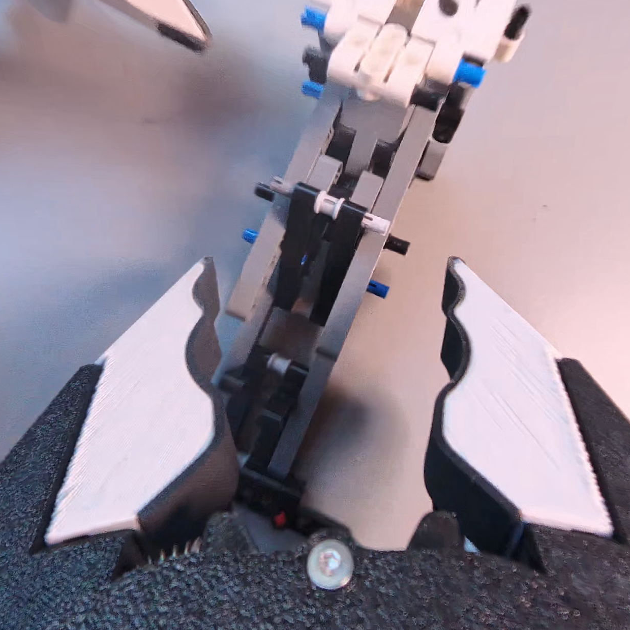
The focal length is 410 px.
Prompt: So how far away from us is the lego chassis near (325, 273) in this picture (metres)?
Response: About 0.143 m.

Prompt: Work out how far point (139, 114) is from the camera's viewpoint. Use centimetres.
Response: 19.6 cm, roughly.

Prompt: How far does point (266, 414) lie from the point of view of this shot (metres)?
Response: About 0.140 m from the camera.

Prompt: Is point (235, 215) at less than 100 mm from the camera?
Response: No.

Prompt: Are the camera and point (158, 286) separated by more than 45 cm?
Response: No.

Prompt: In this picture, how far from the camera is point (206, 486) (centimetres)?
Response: It's roughly 7.0 cm from the lens.

